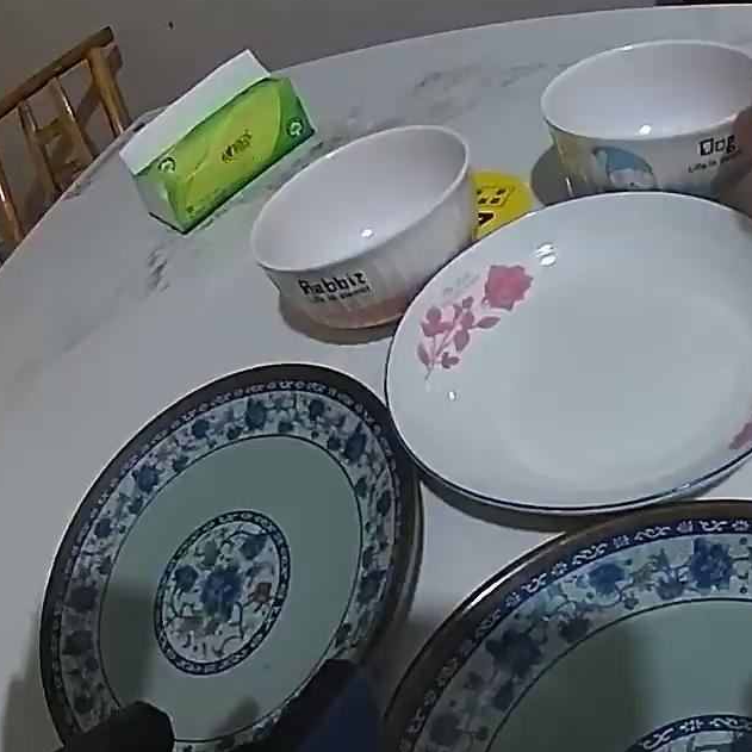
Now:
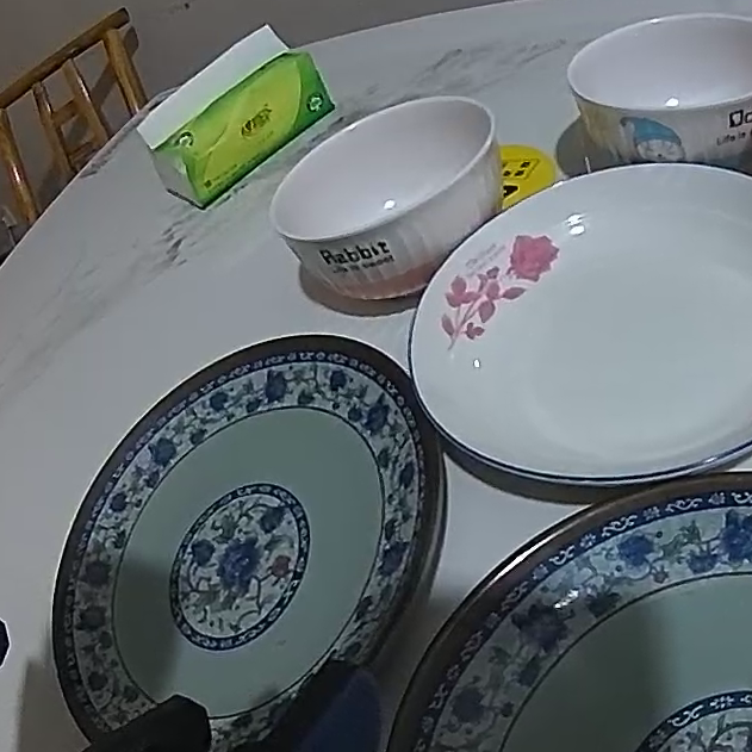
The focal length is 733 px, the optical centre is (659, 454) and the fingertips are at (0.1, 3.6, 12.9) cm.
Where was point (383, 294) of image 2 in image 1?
[360, 323]
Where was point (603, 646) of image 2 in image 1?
[575, 671]
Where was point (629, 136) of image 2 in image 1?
[602, 165]
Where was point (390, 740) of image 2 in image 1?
out of view
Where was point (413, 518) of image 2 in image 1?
[389, 546]
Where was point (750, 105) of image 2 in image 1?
[720, 134]
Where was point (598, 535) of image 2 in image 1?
[569, 563]
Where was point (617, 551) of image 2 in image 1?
[588, 578]
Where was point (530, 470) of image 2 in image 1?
[504, 499]
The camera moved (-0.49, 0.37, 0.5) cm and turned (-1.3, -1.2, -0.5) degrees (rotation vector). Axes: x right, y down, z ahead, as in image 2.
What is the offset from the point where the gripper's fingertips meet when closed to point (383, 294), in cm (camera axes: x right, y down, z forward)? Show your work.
Match in image 1: (360, 323)
Lens distortion: too large to triangulate
Depth ≈ 31.2 cm
Right of the camera ≈ -12.6 cm
Down from the camera ≈ -7.3 cm
Offset = (right, down, depth) − fingertips = (-12.6, -7.3, 31.2) − (0.1, 3.6, 12.9) = (-12.7, -10.9, 18.3) cm
Between the fingers? no
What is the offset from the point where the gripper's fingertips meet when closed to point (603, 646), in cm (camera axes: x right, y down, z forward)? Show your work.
Match in image 1: (575, 671)
Lens distortion: too large to triangulate
Depth ≈ 21.5 cm
Right of the camera ≈ -1.7 cm
Down from the camera ≈ 5.8 cm
Offset = (right, down, depth) − fingertips = (-1.7, 5.8, 21.5) − (0.1, 3.6, 12.9) = (-1.8, 2.2, 8.6) cm
Between the fingers? no
